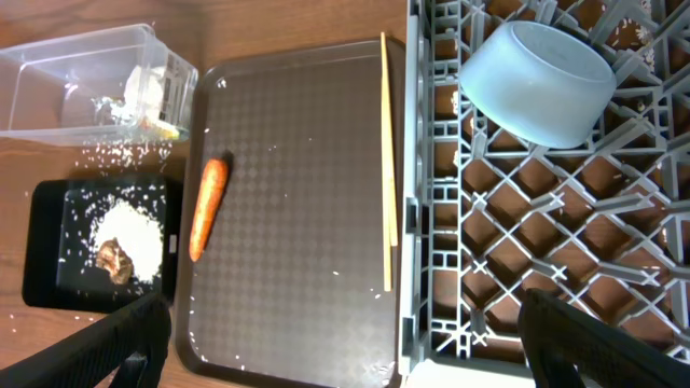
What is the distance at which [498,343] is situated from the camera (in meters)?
0.329

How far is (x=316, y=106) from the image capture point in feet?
1.415

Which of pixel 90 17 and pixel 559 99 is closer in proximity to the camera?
pixel 559 99

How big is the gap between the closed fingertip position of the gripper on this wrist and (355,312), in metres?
0.305

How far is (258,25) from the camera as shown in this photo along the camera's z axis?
0.481 m

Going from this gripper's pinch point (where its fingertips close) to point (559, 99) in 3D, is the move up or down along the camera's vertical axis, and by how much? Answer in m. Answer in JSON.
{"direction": "up", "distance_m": 0.100}

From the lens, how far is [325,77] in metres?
0.433

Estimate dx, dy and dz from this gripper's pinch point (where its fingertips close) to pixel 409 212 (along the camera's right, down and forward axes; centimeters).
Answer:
(5.5, -1.8, 19.0)

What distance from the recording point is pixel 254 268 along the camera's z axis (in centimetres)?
43.3

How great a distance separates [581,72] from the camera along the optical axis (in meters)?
0.245

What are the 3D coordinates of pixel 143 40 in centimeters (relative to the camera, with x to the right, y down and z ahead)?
(-24.4, -18.8, 42.9)

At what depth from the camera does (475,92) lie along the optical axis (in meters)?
0.273

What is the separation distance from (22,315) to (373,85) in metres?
0.671

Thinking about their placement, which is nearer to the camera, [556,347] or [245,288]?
[556,347]

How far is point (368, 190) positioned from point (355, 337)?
0.163 m

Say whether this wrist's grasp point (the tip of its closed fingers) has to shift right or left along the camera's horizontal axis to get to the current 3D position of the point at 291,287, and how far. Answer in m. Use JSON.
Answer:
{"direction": "left", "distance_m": 0.059}

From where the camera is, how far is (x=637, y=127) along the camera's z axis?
0.294 metres

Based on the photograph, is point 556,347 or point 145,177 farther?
point 145,177

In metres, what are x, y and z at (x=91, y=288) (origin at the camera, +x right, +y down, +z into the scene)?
(-0.377, 0.145, 0.522)

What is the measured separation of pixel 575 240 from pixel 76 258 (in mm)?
668

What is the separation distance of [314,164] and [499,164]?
0.671 feet

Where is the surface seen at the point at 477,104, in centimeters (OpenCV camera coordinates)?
(10.5, -6.8, 27.1)

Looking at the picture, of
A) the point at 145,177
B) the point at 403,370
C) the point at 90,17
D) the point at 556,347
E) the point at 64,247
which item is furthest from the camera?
the point at 90,17

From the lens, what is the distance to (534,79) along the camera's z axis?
24.3 centimetres

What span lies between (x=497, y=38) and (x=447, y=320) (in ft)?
0.834

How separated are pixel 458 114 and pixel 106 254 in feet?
1.644

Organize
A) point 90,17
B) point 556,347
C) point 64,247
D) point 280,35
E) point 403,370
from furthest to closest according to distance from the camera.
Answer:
point 90,17
point 64,247
point 280,35
point 403,370
point 556,347
